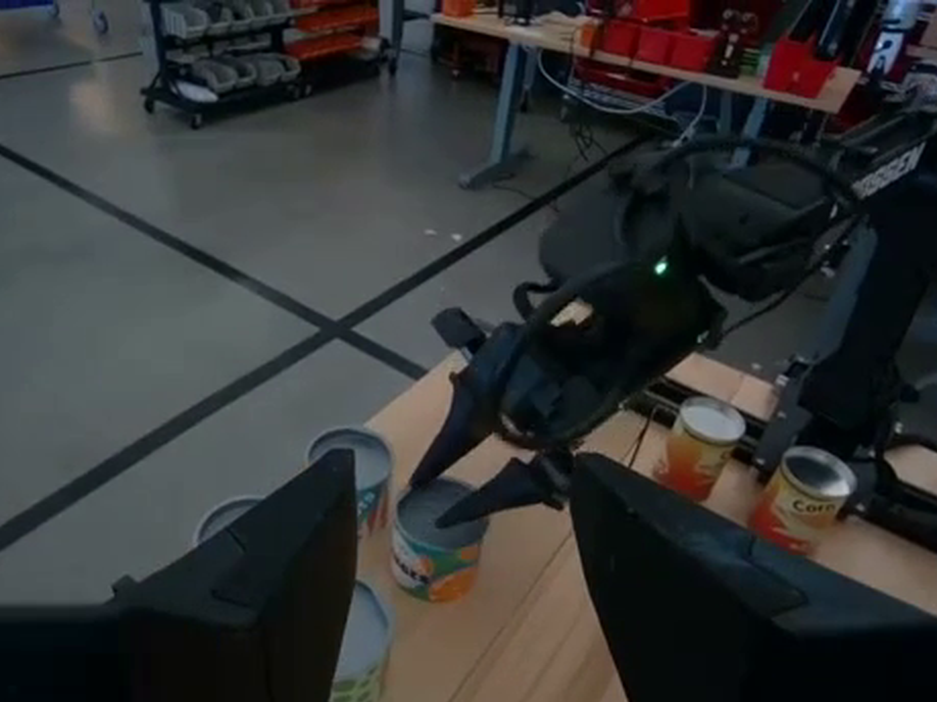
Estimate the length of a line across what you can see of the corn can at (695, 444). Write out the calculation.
Actual span ≈ 6.2 cm
Opposite edges: (672, 433), (726, 460)
Span in the image = √((726 − 672)² + (460 − 433)²) = 60 px
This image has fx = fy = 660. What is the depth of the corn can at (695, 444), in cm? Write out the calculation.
Distance from the camera = focal length × actual span / span in the image = 660 × 6.2 / 60 = 68.2 cm
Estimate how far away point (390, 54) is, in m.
5.259
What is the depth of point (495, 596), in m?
0.459
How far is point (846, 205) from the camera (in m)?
0.390
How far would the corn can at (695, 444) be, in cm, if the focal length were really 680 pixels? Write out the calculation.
Distance from the camera = focal length × actual span / span in the image = 680 × 6.2 / 60 = 70.3 cm
